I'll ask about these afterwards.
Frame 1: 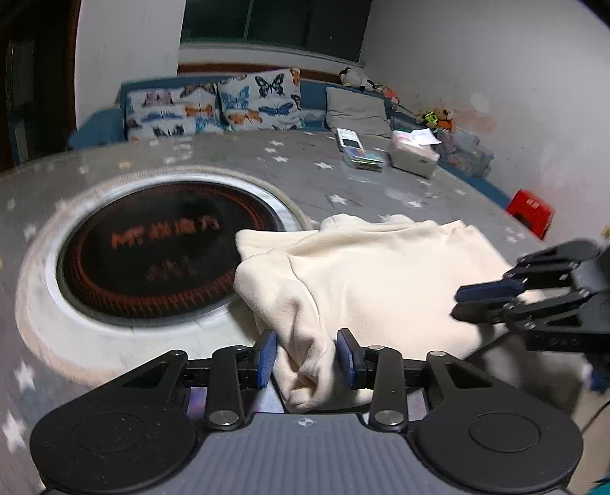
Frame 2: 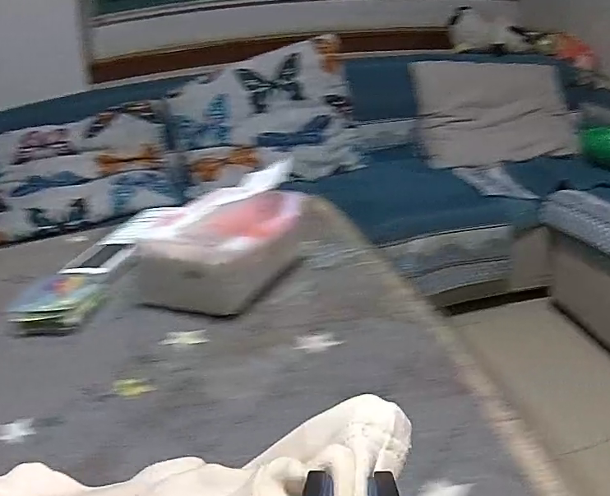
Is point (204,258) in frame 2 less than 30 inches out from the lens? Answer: yes
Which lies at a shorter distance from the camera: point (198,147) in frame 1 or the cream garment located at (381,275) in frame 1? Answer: the cream garment located at (381,275) in frame 1
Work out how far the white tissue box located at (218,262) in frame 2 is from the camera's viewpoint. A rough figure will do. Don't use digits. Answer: sixteen inches
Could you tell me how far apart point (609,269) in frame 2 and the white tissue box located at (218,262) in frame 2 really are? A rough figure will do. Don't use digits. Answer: fifty-one inches
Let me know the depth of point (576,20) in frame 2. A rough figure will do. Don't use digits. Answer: ninety-seven inches
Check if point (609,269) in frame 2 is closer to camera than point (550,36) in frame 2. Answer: yes
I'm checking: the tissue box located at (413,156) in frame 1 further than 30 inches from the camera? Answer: no
